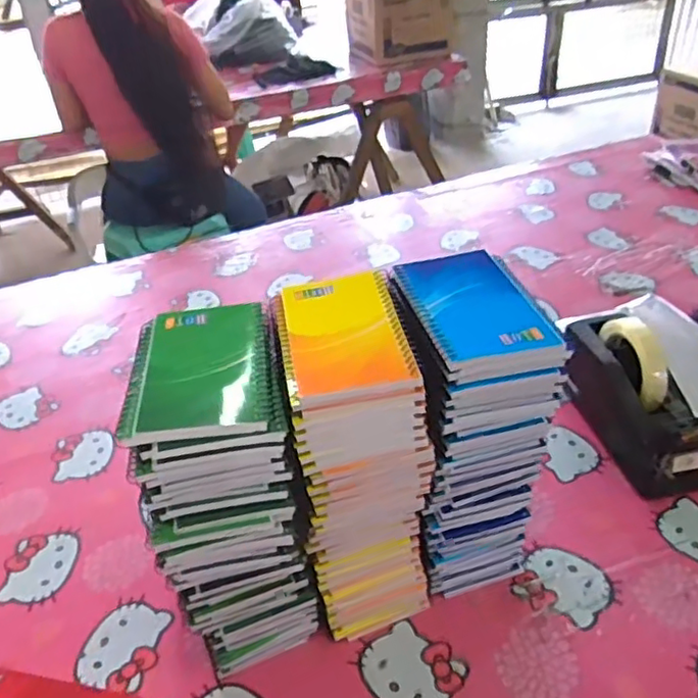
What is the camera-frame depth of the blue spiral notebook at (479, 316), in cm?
46.8
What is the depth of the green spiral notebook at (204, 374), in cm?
43.8
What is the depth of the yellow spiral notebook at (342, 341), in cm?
45.6
